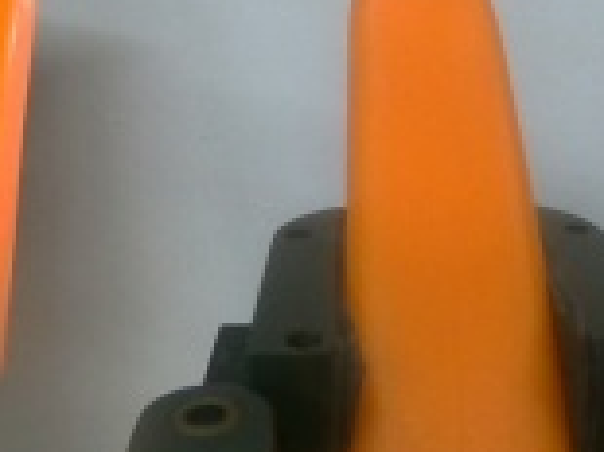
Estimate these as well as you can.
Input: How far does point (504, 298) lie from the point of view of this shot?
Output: Point (504, 298) sits about 88 millimetres away.
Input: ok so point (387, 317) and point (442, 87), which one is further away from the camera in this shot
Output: Point (442, 87) is further.
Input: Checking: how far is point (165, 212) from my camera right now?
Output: Its depth is about 218 millimetres.
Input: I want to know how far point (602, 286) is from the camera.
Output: That's 86 millimetres.
